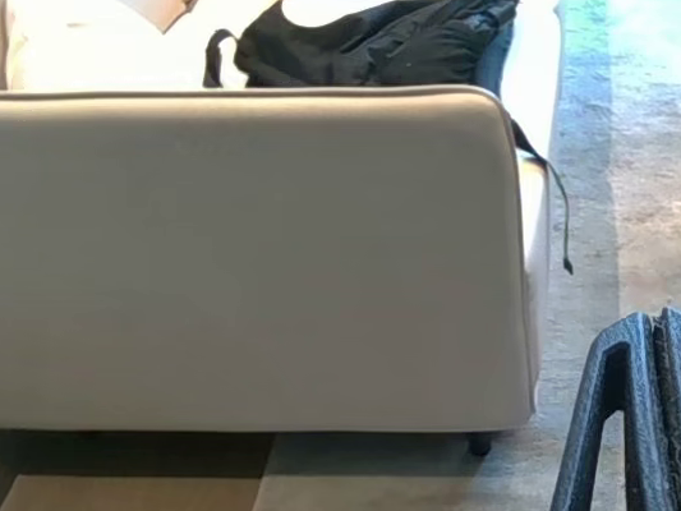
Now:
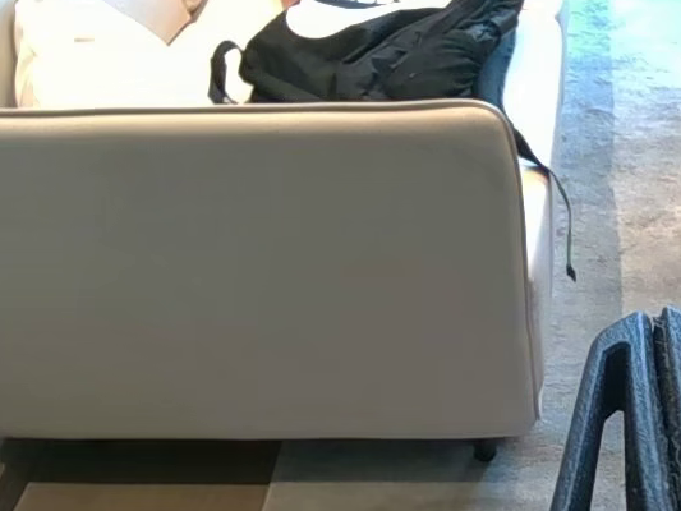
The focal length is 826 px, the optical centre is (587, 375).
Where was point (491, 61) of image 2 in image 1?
[489, 52]
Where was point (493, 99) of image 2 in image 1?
[491, 88]
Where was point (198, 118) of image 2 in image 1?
[194, 102]
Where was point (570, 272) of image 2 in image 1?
[567, 267]
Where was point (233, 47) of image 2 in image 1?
[228, 36]
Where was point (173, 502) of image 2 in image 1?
[164, 495]
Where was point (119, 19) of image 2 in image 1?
[113, 6]
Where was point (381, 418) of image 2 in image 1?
[375, 410]
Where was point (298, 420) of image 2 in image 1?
[291, 413]
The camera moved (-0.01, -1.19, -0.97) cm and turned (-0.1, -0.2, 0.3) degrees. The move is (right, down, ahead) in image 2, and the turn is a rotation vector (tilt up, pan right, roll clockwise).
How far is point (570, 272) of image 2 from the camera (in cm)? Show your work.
Match in image 1: (567, 267)
Lens distortion: small
Corrected for the turn = (567, 267) rotated by (0.1, 0.2, -0.3) degrees = (569, 266)
Disparity in y = 266 - 272 = -6 px, too small to triangulate
Depth ~ 157.8 cm
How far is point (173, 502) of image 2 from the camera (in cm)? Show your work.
Match in image 1: (164, 495)
Lens distortion: small
Corrected for the turn = (164, 495) rotated by (0.1, 0.2, -0.3) degrees = (168, 496)
Disparity in y = 496 - 502 = -6 px, too small to triangulate
Depth ~ 129.1 cm
